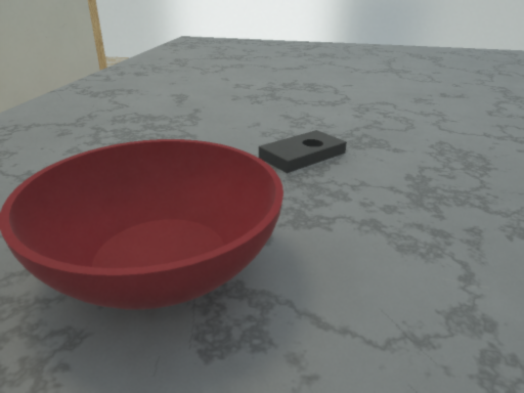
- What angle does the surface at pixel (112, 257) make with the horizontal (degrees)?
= 0
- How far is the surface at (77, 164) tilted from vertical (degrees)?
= 7
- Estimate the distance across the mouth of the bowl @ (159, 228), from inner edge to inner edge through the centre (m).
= 0.105
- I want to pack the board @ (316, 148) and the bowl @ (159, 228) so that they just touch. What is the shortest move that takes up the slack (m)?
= 0.067
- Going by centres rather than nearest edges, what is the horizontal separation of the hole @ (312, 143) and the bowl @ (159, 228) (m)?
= 0.157
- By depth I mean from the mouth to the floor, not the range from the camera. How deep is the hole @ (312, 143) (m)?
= 0.006
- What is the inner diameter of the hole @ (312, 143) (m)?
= 0.016
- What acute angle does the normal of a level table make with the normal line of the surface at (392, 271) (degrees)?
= 0
